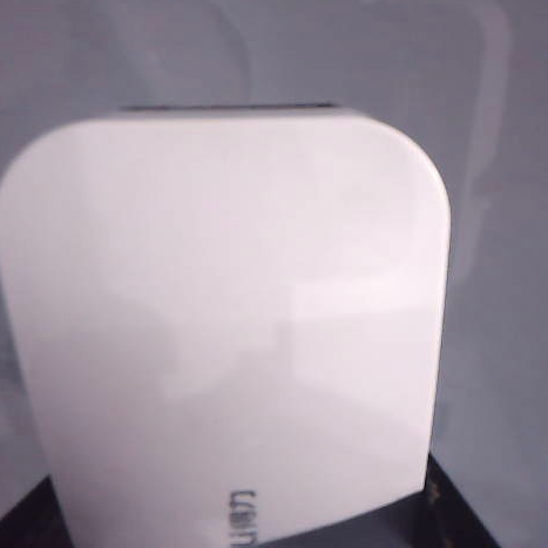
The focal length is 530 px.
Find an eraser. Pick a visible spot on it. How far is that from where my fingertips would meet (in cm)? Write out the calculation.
Where the fingertips would meet: pixel (252, 472), depth ≈ 9.6 cm
Eraser: pixel (227, 303), depth ≈ 7.6 cm
Forward = object depth - fingertip depth = 7.6 - 9.6 = -2.0 cm
Right of the fingertips ≈ -0.2 cm
Down from the fingertips ≈ -3.2 cm
Total distance = √(forward² + right² + down²) = √((-2.0)² + (-0.2)² + (-3.2)²) = 3.8 cm
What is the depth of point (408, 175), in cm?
7.3
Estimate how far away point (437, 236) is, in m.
0.076
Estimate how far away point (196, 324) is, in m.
0.077
